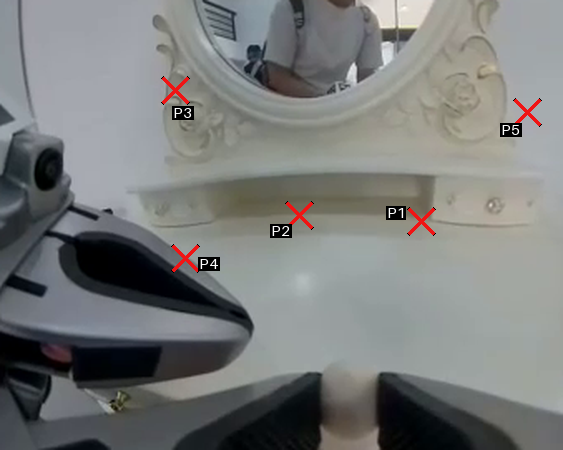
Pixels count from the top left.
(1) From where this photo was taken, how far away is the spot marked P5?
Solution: Seen from the camera, the spot marked P5 lies at a depth of 27.8 centimetres.
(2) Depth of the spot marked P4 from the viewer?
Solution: The spot marked P4 has a depth from the camera of 14.0 centimetres.
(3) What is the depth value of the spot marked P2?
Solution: By my estimate, the spot marked P2 is 43.2 centimetres from the camera.
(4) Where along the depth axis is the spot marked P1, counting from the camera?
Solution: The spot marked P1 appears at a camera distance of 33.4 centimetres.
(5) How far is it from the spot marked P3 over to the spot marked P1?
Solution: The spot marked P3 and the spot marked P1 are 53.2 centimetres apart.
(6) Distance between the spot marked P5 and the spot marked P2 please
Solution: Straight-line distance, the spot marked P5 to the spot marked P2: 44.5 centimetres.
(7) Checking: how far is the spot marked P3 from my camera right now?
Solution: The estimated depth of the spot marked P3 from the camera is 49.5 centimetres.
